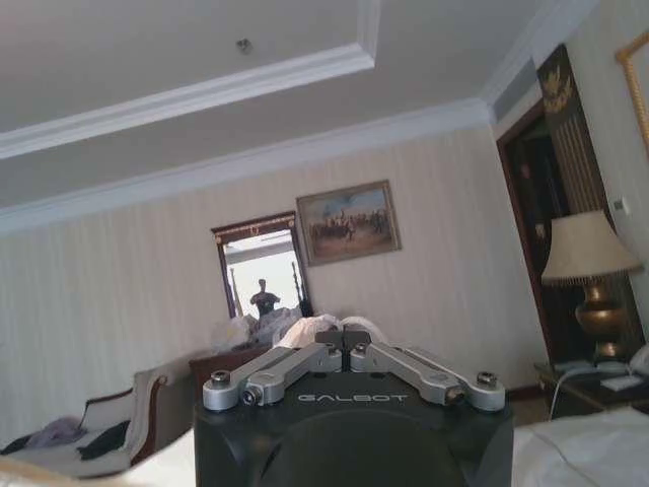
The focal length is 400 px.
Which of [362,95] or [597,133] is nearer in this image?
[597,133]

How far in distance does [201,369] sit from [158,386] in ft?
1.068

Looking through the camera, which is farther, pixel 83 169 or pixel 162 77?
pixel 83 169

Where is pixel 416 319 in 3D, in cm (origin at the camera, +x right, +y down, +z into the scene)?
(80.8, 61.1, 333.9)

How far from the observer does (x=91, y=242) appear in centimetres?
364.8

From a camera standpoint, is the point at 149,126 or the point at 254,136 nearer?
the point at 149,126

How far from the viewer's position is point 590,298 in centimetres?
197.7

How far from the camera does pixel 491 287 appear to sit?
10.825 ft

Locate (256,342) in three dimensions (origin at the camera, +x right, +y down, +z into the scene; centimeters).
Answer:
(-49.9, 74.8, 309.4)

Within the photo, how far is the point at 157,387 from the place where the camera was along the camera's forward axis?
2.717 m

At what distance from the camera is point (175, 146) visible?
10.133ft

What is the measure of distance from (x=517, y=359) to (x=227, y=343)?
2349mm

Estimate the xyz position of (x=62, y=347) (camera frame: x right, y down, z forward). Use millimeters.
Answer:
(-2363, 926, 3605)

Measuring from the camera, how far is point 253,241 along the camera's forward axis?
11.338 ft

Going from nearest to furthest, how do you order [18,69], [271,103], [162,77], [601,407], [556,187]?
[601,407], [18,69], [162,77], [271,103], [556,187]

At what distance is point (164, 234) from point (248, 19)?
7.108ft

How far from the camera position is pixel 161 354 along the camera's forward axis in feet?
11.526

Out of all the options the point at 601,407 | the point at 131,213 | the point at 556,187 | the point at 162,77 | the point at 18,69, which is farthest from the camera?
the point at 131,213

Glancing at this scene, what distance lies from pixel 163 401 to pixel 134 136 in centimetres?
187.6

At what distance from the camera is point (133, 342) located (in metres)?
3.545

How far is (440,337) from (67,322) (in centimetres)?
334.3

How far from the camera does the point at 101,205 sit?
3663 millimetres

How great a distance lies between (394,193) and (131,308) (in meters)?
2.567
